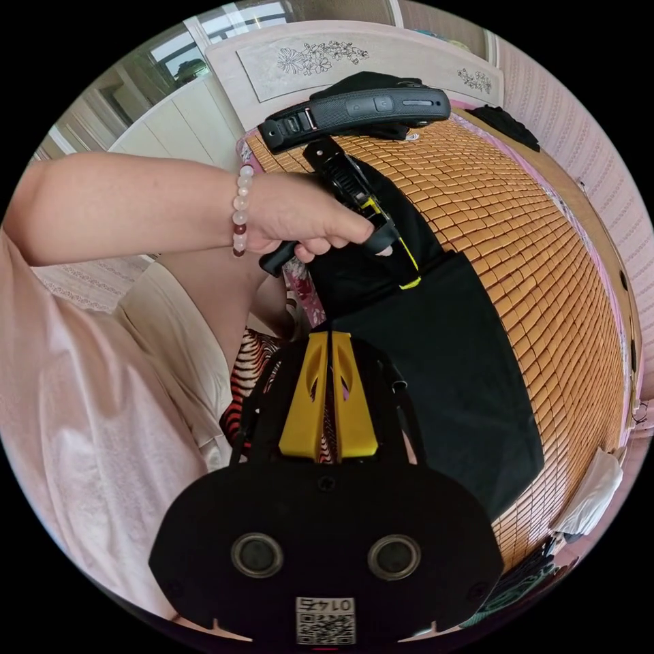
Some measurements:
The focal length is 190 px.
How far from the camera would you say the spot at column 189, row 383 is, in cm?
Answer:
Looking through the camera, the spot at column 189, row 383 is about 19.6 cm away.
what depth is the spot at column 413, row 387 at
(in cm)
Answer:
The spot at column 413, row 387 has a depth from the camera of 22.6 cm.
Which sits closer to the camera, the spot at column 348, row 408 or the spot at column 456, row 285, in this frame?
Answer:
Looking at the spot at column 348, row 408 and the spot at column 456, row 285, the camera sits closer to the spot at column 348, row 408.
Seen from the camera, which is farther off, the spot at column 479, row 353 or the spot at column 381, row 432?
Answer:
Of the spot at column 479, row 353 and the spot at column 381, row 432, the one farther from the camera is the spot at column 479, row 353.
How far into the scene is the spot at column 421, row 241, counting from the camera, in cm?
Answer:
The estimated depth of the spot at column 421, row 241 from the camera is 24.9 cm.
